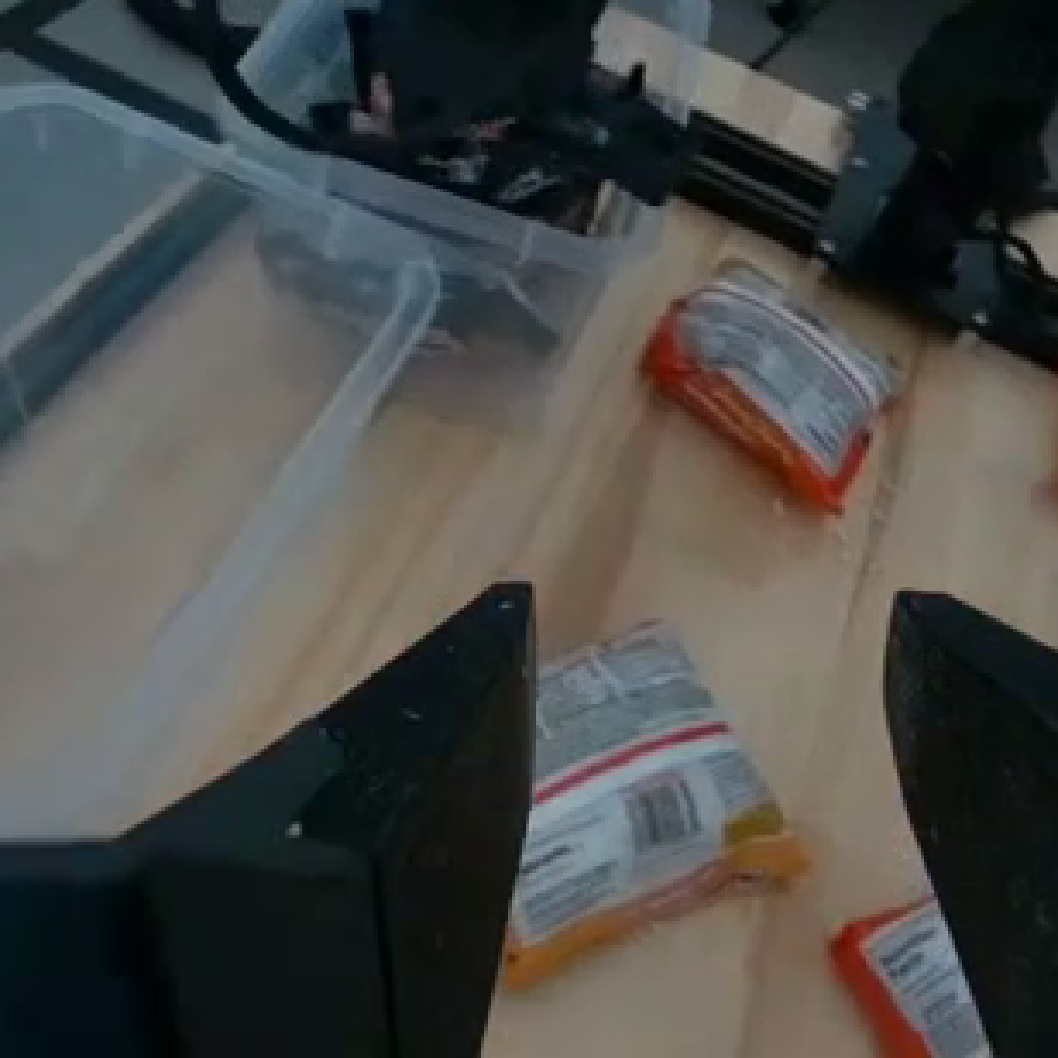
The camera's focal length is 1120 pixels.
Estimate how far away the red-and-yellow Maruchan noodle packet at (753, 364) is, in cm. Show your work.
Actual size: about 13.2 cm
Opposite edges: (670, 306), (867, 445)
Apparent size = sqrt((867 - 670)^2 + (445 - 306)^2) = 241 px
Depth = focal length * actual size / apparent size = 1120 * 13.2 / 241 = 61.3 cm
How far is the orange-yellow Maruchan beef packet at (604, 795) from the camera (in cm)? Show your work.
Actual size: about 10.4 cm
Opposite edges: (552, 665), (655, 919)
Apparent size = sqrt((655 - 552)^2 + (919 - 665)^2) = 274 px
Depth = focal length * actual size / apparent size = 1120 * 10.4 / 274 = 42.5 cm
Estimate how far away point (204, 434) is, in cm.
51.5
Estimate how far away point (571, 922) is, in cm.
39.5
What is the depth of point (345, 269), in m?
0.443
